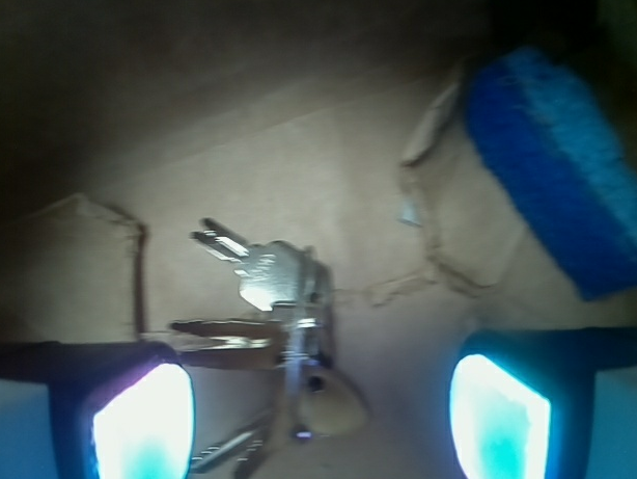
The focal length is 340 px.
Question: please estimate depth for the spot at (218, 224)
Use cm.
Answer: 11.8

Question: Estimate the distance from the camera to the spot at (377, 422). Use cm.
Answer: 10.7

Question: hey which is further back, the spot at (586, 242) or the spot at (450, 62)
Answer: spot at (450, 62)

